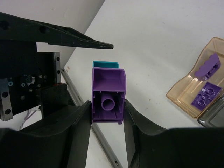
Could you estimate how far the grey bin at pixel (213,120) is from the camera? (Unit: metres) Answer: The range from the camera to the grey bin at pixel (213,120) is 0.301m.
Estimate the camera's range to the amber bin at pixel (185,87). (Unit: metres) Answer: The distance between the lens and the amber bin at pixel (185,87) is 0.355m.
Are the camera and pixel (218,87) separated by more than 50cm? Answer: Nope
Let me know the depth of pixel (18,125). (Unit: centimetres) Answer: Relative to the camera, pixel (18,125) sits at a depth of 95.2cm.
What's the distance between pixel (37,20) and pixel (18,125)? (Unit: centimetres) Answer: Straight-line distance, pixel (37,20) to pixel (18,125): 72.3cm.
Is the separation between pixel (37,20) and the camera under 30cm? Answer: Nope
